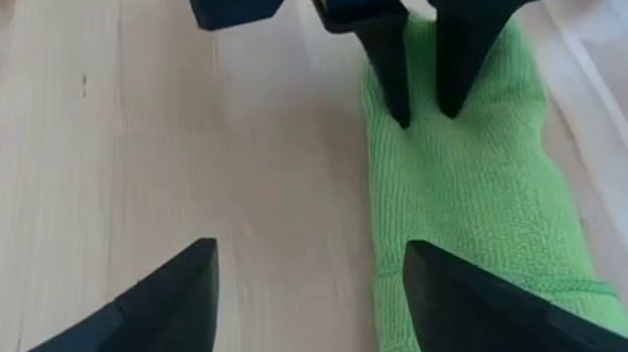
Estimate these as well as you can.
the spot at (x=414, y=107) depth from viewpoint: 24.5 centimeters
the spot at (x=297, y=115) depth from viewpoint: 23.5 centimeters
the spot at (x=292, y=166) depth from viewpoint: 21.9 centimeters
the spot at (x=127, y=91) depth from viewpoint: 21.3 centimeters
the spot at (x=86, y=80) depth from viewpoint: 20.9 centimeters
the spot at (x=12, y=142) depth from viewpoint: 18.3 centimeters
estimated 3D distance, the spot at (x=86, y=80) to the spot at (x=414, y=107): 15.4 centimeters
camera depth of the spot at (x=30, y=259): 16.3 centimeters
